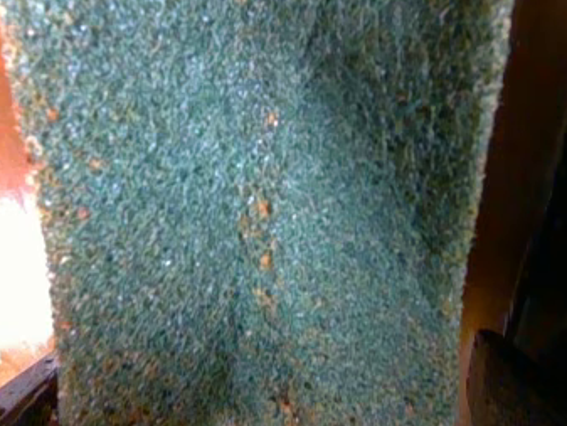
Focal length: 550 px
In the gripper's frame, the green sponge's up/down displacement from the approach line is 0.060 metres up.
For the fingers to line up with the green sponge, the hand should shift 0.003 metres left.
